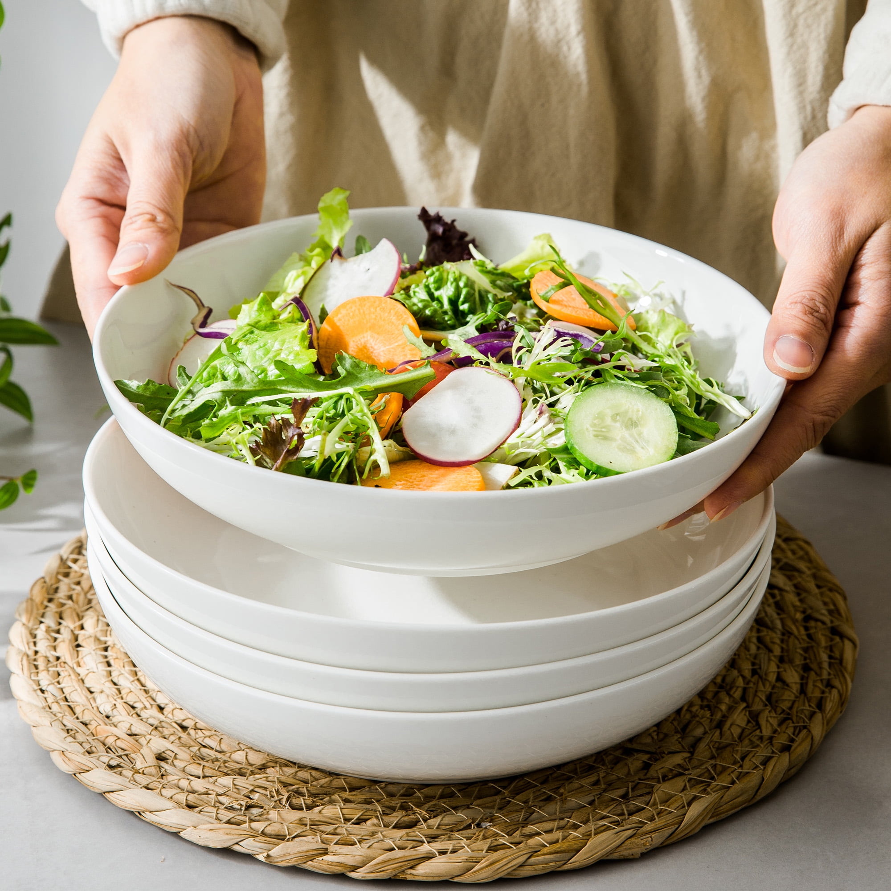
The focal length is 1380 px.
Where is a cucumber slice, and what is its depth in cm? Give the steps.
Location: (620, 428)
Endpoints: (566, 423), (676, 434)
Apparent span = √((676 − 566)² + (434 − 423)²) = 111 px
Actual span ≈ 4.0 cm
Distance = focal length × actual span ÷ apparent span = 1380 × 4.0 ÷ 111 = 49.7 cm
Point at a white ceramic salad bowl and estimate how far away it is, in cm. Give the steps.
Location: (435, 512)
Endpoints: (109, 400), (767, 416)
Apparent span = √((767 − 109)² + (416 − 400)²) = 658 px
Actual span ≈ 22.4 cm
Distance = focal length × actual span ÷ apparent span = 1380 × 22.4 ÷ 658 = 47.0 cm
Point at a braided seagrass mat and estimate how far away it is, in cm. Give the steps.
Location: (438, 819)
Endpoints: (51, 757), (819, 738)
Apparent span = √((819 − 51)² + (757 − 738)²) = 768 px
Actual span ≈ 27.8 cm
Distance = focal length × actual span ÷ apparent span = 1380 × 27.8 ÷ 768 = 50.0 cm
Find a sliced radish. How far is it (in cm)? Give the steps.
Location: (462, 418)
Endpoints: (408, 445), (517, 389)
Apparent span = √((517 − 408)² + (445 − 389)²) = 123 px
Actual span ≈ 4.5 cm
Distance = focal length × actual span ÷ apparent span = 1380 × 4.5 ÷ 123 = 50.5 cm
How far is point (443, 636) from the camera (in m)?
0.433
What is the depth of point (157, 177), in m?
0.595
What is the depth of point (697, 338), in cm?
59.6
